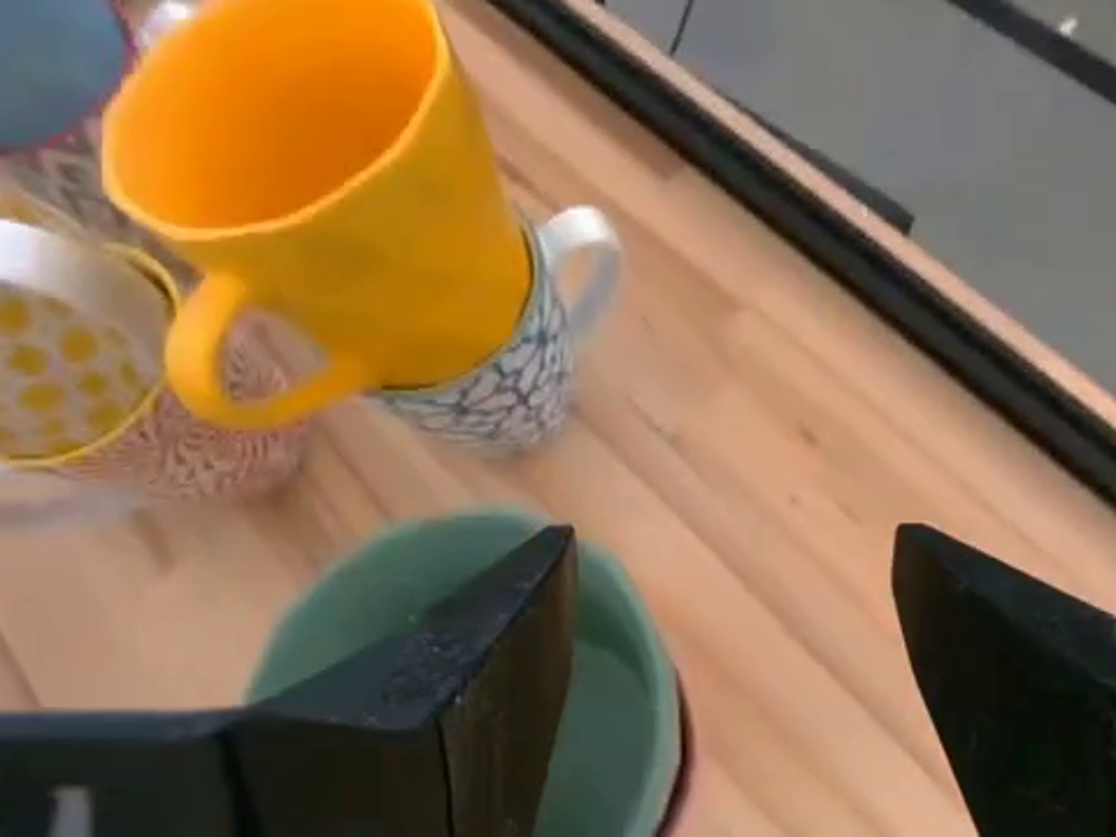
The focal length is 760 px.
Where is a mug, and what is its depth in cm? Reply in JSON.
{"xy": [298, 161], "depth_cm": 22.4}
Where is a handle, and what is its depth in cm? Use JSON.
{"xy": [222, 301], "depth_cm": 18.1}
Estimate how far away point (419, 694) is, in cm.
6.1
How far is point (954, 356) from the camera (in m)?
0.333
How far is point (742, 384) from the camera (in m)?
0.351
